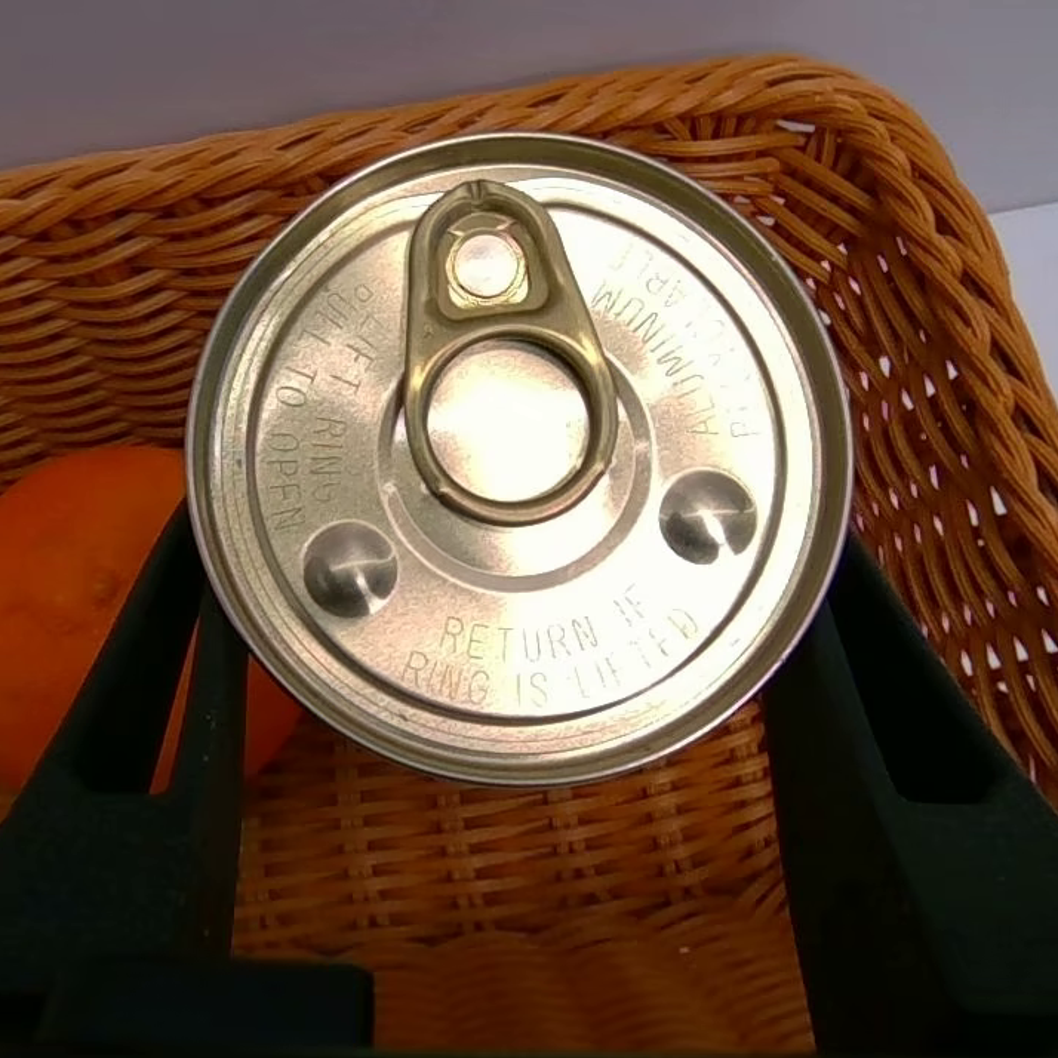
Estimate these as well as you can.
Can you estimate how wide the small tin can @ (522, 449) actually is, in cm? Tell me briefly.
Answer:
For the small tin can @ (522, 449), the width is 6.8 centimetres.
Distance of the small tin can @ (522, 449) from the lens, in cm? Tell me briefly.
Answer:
The small tin can @ (522, 449) has a depth from the camera of 9.7 centimetres.
